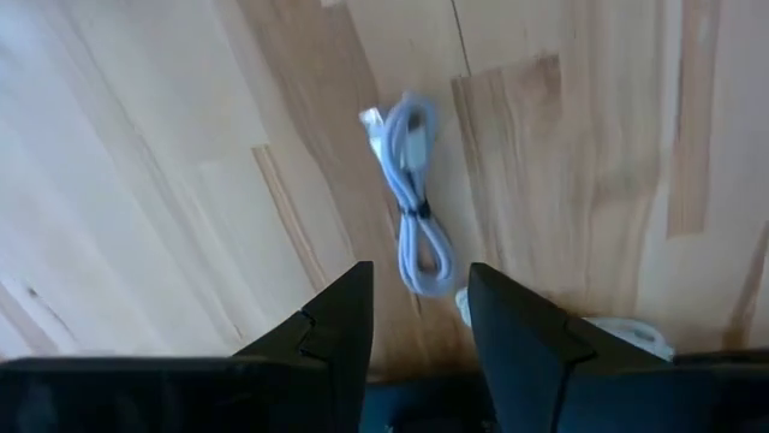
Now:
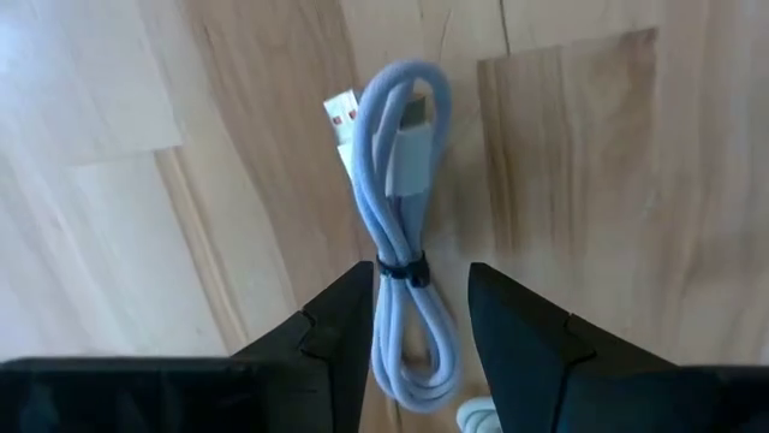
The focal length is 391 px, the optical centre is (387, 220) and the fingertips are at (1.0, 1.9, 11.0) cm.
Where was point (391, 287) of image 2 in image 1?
[408, 222]
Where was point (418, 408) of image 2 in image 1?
[430, 294]
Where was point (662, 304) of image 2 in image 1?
[579, 221]
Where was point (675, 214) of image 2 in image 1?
[581, 162]
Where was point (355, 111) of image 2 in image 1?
[379, 121]
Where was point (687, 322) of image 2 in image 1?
[596, 232]
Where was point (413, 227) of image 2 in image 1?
[419, 186]
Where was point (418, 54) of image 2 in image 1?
[414, 77]
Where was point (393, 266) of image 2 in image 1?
[408, 210]
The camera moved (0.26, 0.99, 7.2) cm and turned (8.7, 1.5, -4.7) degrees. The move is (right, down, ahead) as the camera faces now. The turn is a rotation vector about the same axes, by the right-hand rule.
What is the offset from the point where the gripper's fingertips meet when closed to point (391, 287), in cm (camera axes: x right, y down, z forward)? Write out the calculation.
Match in image 1: (408, 222)
Lens distortion: small
With the camera's turn undone = (408, 222) rotated by (-8.7, -1.5, 4.7) degrees = (395, 283)
Disparity in x = 395 - 391 = 4 px, too small to triangulate
Estimated depth ~ 11.4 cm
Right of the camera = (x - centre x) * depth / focal length = (391 - 387) * 11.4 / 391 = 0.1 cm
Down from the camera = (y - centre y) * depth / focal length = (287 - 220) * 11.4 / 391 = 2.0 cm
From the fingertips = (right, down, depth) - fingertips = (0.1, 2.0, 11.4) - (1.0, 1.9, 11.0) = (-0.9, 0.1, 0.4) cm
Is that point where the fingertips would close? yes
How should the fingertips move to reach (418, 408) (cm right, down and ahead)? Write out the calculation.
Match in image 1: (430, 294)
Lens distortion: small
With the camera's turn undone = (430, 294) rotated by (-8.7, -1.5, 4.7) degrees = (412, 361)
Disparity in y = 361 - 408 = -47 px
Pixels from centre = 361 - 220 = 141 px
Depth = (focal length * move down - pixels from centre * move ahead) / disparity = (391 * 0.99 - 141 * 7.2) / (-47) = (387.09 - 1015.2) / (-47) = -628.11 / (-47) = 13.4 cm
Right of the camera = (x - centre x) * depth / focal length = (418 - 387) * 13.4 / 391 = 1.1 cm
Down from the camera = (y - centre y) * depth / focal length = (408 - 220) * 13.4 / 391 = 6.4 cm
From the fingertips = (right, down, depth) - fingertips = (1.1, 6.4, 13.4) - (1.0, 1.9, 11.0) = (0.1, 4.5, 2.4) cm
Is that point where the fingertips would close? no
